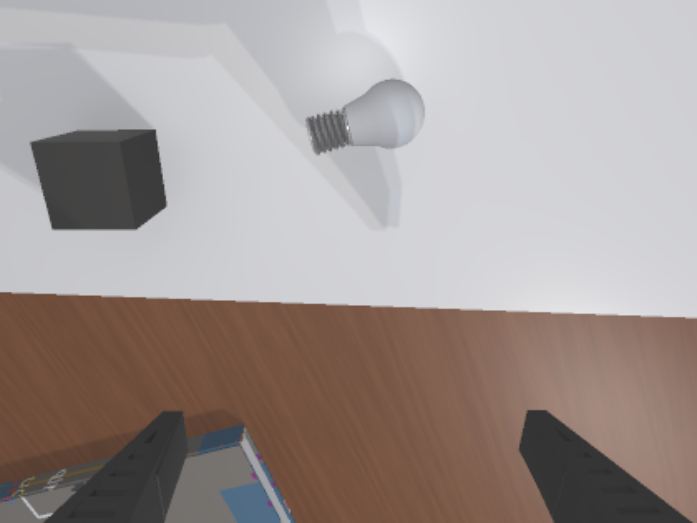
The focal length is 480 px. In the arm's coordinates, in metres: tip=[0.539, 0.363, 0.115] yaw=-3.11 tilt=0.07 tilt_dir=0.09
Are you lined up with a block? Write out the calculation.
Block: at (100, 178)
Going straight down, the gripper lands at: (356, 325)
Gap right in the image ≈ -0.075 m
Gap up in the image ≈ 0.060 m
Image right, in the arm's axes = (cos(yaw), sin(yaw)) = (cos(-3.11), sin(-3.11)) = (-1.000, -0.032)
Image up, in the arm's axes = (-sin(yaw), cos(yaw)) = (0.032, -1.000)
Move = gap right × image right + gap up × image up = -0.075 × (-1.000, -0.032) + 0.060 × (0.032, -1.000) = (0.077, -0.058) m
New position = tip + move = (0.539, 0.363) + (0.077, -0.058) = (0.616, 0.305) m
Length of the move = √(0.077² + (-0.058)²) = 0.096 m
Lined up (within 0.02 m)? 0.096 ≥ 0.02, so no
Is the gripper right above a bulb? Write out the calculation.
Bulb: at (370, 120)
Going straight down, the gripper lands at: (356, 325)
Gap right in the image ≈ 0.001 m
Gap up in the image ≈ 0.076 m
Image right, in the arm's axes = (cos(yaw), sin(yaw)) = (cos(-3.11), sin(-3.11)) = (-1.000, -0.032)
Image up, in the arm's axes = (-sin(yaw), cos(yaw)) = (0.032, -1.000)
Move = gap right × image right + gap up × image up = 0.001 × (-1.000, -0.032) + 0.076 × (0.032, -1.000) = (0.001, -0.076) m
New position = tip + move = (0.539, 0.363) + (0.001, -0.076) = (0.540, 0.287) m
Length of the move = √(0.001² + (-0.076)²) = 0.076 m
Lined up (within 0.02 m)? 0.076 ≥ 0.02, so no
